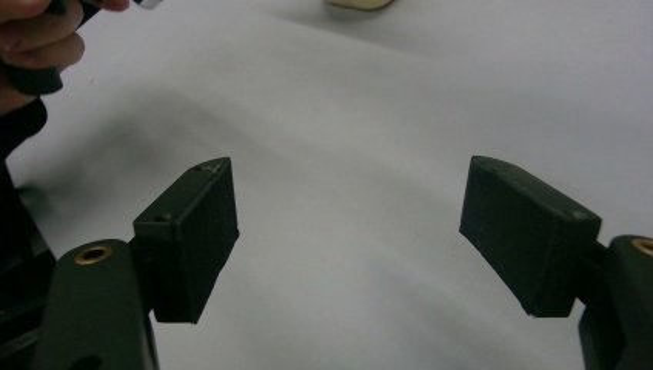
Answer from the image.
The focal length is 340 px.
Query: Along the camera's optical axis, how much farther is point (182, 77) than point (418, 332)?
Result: 6.8 inches
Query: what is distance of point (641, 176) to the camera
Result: 6.2 inches
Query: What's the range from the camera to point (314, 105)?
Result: 9.8 inches
